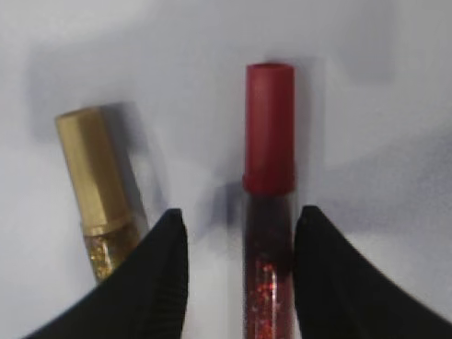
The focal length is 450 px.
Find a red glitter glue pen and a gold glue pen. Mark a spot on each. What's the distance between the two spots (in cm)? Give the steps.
Red glitter glue pen: pixel (268, 199), depth ≈ 11.2 cm
Gold glue pen: pixel (100, 189), depth ≈ 11.8 cm
Difference across the image ≈ 4.3 cm
Depth difference = 11.8 − 11.2 = 0.6 cm
Distance = √(difference across the image² + depth difference²) = √(4.3² + 0.6²) = 4.3 cm
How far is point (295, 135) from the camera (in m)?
0.121
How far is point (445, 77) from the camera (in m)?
0.114
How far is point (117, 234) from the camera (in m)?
0.121
